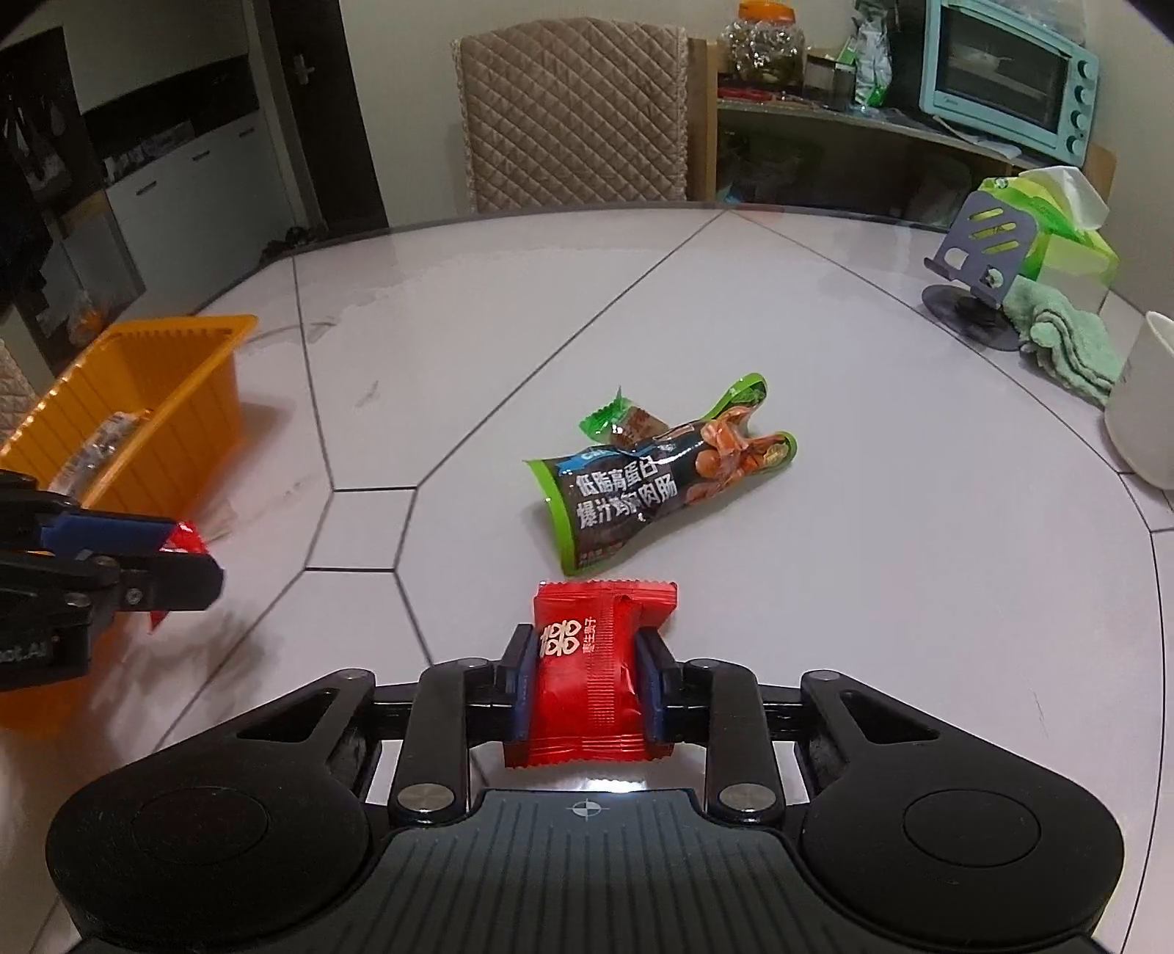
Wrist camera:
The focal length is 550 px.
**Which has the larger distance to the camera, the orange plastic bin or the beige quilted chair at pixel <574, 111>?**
The beige quilted chair.

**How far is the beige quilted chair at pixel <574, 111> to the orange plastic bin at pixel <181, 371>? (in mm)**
888 millimetres.

